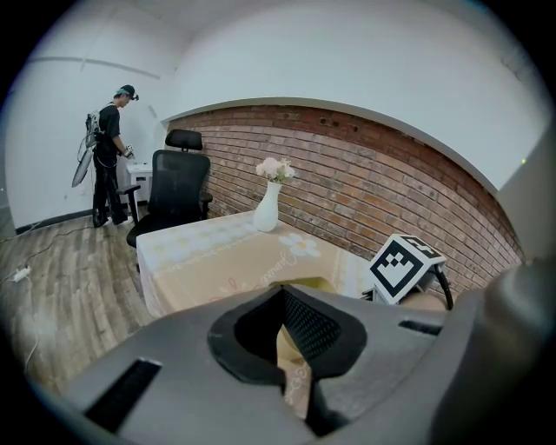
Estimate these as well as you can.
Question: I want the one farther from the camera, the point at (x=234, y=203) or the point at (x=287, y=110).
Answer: point at (x=234, y=203)

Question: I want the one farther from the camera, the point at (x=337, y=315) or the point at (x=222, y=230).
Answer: point at (x=222, y=230)

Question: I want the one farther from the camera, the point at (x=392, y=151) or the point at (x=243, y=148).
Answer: point at (x=243, y=148)

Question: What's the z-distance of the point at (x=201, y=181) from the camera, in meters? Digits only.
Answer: 1.031

